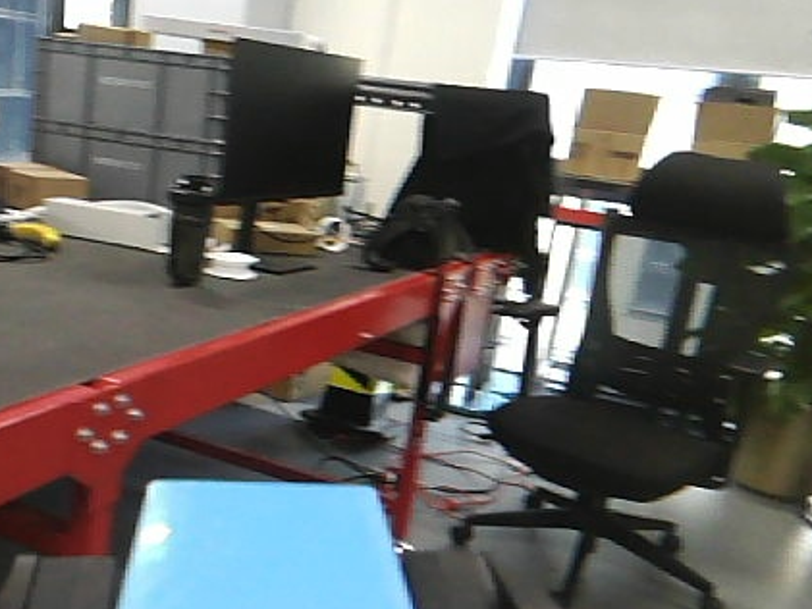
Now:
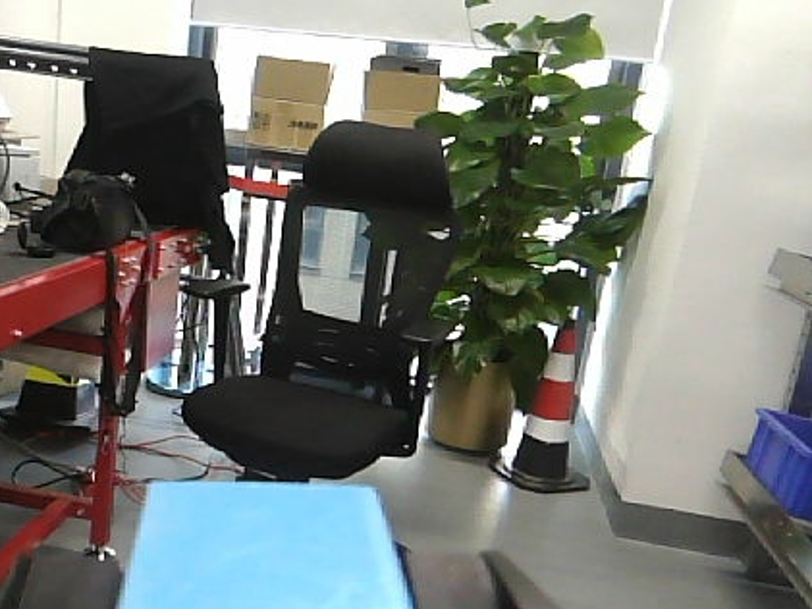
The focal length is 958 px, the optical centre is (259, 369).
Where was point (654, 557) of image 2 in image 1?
out of view
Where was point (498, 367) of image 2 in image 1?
out of view
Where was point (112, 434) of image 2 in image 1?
[420, 438]
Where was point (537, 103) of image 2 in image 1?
out of view
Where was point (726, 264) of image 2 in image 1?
out of view
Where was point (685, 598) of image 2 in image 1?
out of view
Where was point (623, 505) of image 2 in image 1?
out of view
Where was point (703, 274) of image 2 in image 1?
out of view
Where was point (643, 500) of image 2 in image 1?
out of view
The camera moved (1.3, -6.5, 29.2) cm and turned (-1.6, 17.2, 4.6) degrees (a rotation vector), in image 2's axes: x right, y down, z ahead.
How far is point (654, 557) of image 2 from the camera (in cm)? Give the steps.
In image 1: out of view, so can't triangulate
Depth ≈ 286.5 cm
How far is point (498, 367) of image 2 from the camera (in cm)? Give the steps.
In image 1: out of view, so can't triangulate
Depth ≈ 340.8 cm
